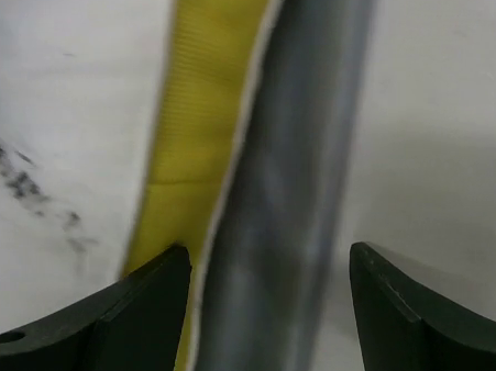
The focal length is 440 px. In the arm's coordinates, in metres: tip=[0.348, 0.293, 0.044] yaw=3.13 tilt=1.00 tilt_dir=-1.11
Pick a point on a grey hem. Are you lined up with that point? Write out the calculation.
Grey hem: at (283, 238)
Where the gripper would land if lowered straight down: (296, 247)
Offset right in the image ≈ -0.005 m
Offset up in the image ≈ 0.003 m
Image right, in the arm's axes = (cos(yaw), sin(yaw)) = (cos(3.13), sin(3.13)) = (-1.000, 0.012)
Image up, in the arm's axes = (-sin(yaw), cos(yaw)) = (-0.012, -1.000)
Move = offset right * image right + offset up * image up = -0.005 * (-1.000, 0.012) + 0.003 * (-0.012, -1.000) = (0.005, -0.003) m
New position = tip + move = (0.348, 0.293) + (0.005, -0.003) = (0.353, 0.290) m
Length of the move = sqrt(0.005^2 + (-0.003)^2) = 0.006 m
Lined up (within 0.02 m)? 0.006 < 0.02, so yes
